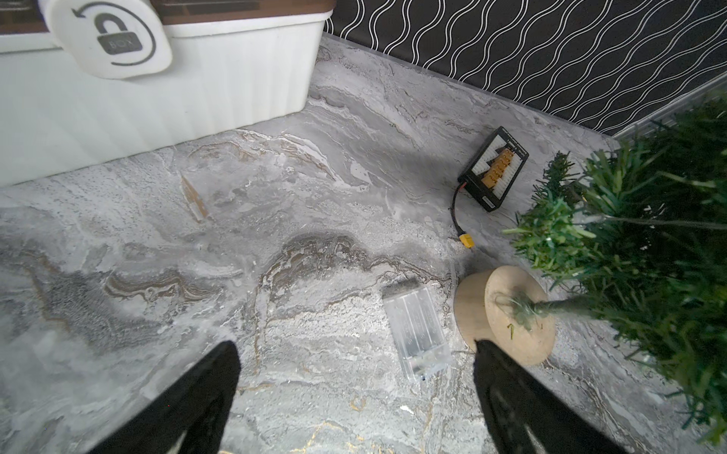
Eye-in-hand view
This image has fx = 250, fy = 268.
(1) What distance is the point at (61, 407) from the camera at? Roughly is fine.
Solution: 18 cm
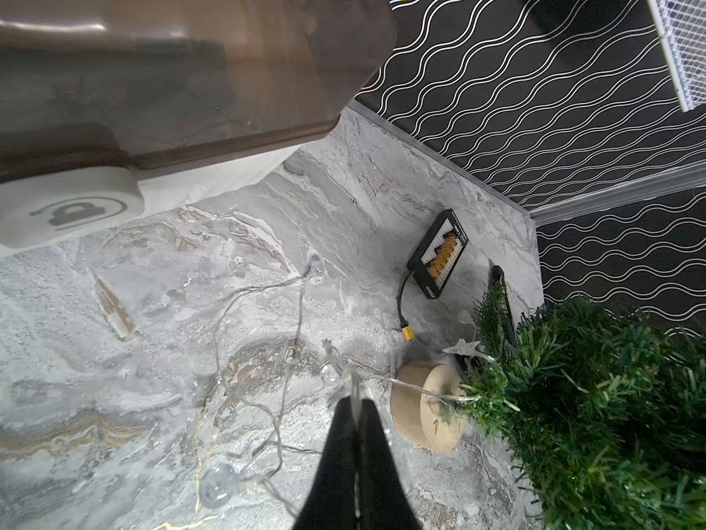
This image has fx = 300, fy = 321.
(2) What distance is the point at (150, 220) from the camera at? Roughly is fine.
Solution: 26 cm
